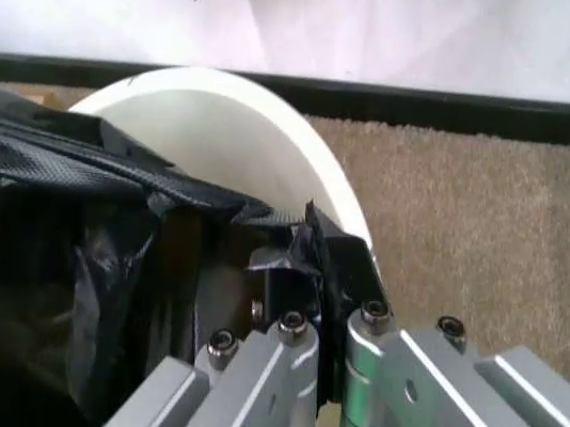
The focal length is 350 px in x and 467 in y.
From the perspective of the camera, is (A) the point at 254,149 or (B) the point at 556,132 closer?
(A) the point at 254,149

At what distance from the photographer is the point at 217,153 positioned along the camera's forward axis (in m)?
0.253

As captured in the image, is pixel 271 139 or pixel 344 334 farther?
pixel 271 139

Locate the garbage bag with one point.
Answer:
[94, 214]

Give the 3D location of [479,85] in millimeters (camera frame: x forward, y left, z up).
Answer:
(446, -244, 120)

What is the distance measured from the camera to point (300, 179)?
20.9 centimetres

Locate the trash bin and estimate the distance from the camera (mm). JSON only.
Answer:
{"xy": [243, 117], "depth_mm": 222}

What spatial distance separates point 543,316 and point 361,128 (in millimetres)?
286

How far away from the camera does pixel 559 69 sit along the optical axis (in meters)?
0.405

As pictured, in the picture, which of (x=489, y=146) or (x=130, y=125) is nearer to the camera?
(x=130, y=125)

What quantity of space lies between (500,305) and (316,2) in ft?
1.133

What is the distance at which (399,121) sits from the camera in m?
0.508

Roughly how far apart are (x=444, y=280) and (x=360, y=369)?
38.7 centimetres

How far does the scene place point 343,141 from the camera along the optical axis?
1.702ft

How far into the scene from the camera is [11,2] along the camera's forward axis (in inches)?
20.91

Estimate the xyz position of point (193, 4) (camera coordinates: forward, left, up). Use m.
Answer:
(0.458, 0.121, 0.207)

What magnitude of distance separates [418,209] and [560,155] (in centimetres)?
19.1

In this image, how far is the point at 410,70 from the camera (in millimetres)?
454

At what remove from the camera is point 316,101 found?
1.704 feet
